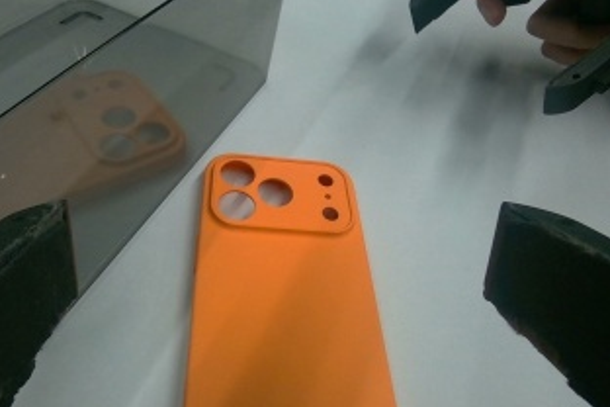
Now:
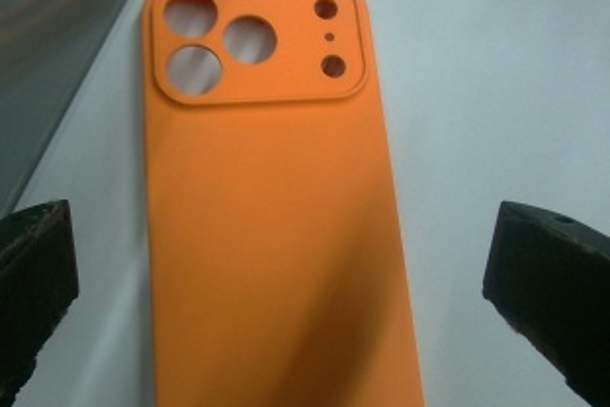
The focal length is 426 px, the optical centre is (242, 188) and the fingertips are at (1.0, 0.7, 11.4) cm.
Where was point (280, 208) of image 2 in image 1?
[292, 299]
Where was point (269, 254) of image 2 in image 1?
[282, 330]
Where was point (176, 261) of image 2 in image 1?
[212, 328]
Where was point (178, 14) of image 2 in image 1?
[229, 174]
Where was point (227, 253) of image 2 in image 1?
[251, 326]
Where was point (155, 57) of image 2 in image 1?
[212, 195]
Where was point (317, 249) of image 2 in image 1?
[318, 329]
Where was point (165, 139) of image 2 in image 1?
[212, 246]
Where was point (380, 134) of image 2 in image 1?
[363, 258]
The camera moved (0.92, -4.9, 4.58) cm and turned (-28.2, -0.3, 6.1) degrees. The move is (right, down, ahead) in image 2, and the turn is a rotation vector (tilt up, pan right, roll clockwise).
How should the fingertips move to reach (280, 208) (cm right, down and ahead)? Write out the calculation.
Same point in image 1: (292, 299)
Lens distortion: small
With the camera's turn undone = (292, 299) rotated by (28.2, 0.3, -6.1) degrees = (294, 79)
Parallax in y = 79 - 208 = -129 px
Pixels from centre = 79 - 188 = -109 px
Depth = (focal length × move down - pixels from centre × move ahead) / parallax = (426 × (-4.9) - (-109) × 4.58) / (-129) = (-2087.4 - (-499.22)) / (-129) = -1588.18 / (-129) = 12.3 cm
Right of the camera = (x - centre x) × depth / focal length = (280 - 242) × 12.3 / 426 = 1.1 cm
Down from the camera = (y - centre y) × depth / focal length = (208 - 188) × 12.3 / 426 = 0.6 cm
Offset = (right, down, depth) - fingertips = (1.1, 0.6, 12.3) - (1.0, 0.7, 11.4) = (0.1, -0.1, 0.9) cm
Between the fingers? maybe
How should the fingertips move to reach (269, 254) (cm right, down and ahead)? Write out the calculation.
Same point in image 1: (282, 330)
Lens distortion: small
With the camera's turn undone = (282, 330) rotated by (28.2, 0.3, -6.1) degrees = (286, 110)
Parallax in y = 110 - 254 = -144 px
Pixels from centre = 110 - 188 = -78 px
Depth = (focal length × move down - pixels from centre × move ahead) / parallax = (426 × (-4.9) - (-78) × 4.58) / (-144) = (-2087.4 - (-357.24)) / (-144) = -1730.16 / (-144) = 12.0 cm
Right of the camera = (x - centre x) × depth / focal length = (269 - 242) × 12.0 / 426 = 0.8 cm
Down from the camera = (y - centre y) × depth / focal length = (254 - 188) × 12.0 / 426 = 1.9 cm
Offset = (right, down, depth) - fingertips = (0.8, 1.9, 12.0) - (1.0, 0.7, 11.4) = (-0.2, 1.2, 0.6) cm
Between the fingers? maybe
